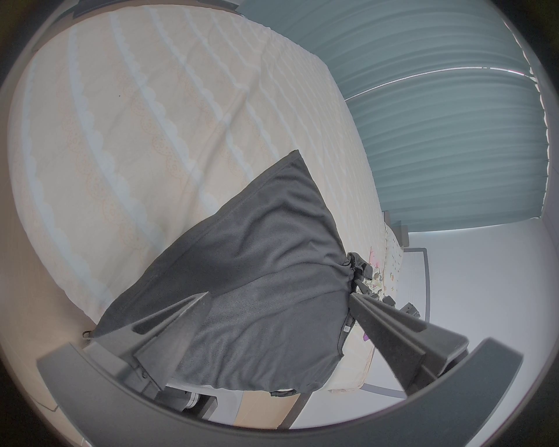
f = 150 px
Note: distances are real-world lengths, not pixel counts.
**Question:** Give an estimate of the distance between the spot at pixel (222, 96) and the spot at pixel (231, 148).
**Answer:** roughly 3.5 inches

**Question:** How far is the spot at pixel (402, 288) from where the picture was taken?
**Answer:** roughly 44.5 inches

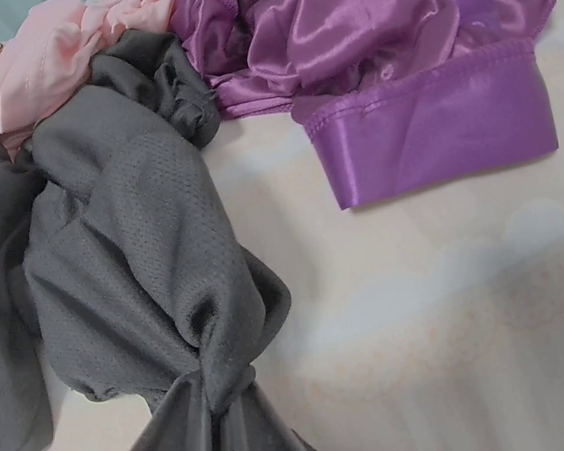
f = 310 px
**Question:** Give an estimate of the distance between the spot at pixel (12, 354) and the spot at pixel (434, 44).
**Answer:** roughly 8.2 inches

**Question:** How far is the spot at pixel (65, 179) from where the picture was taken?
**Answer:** roughly 3.8 inches

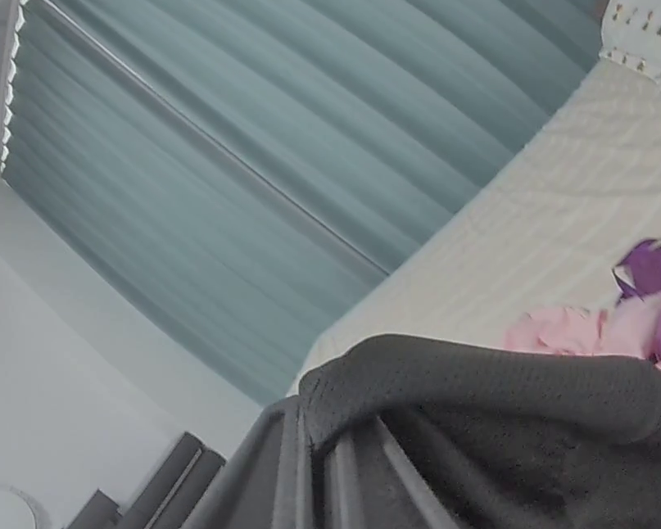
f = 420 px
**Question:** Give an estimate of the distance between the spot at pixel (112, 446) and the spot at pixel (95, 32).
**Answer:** roughly 102.1 inches

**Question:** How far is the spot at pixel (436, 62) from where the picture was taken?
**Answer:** roughly 55.4 inches

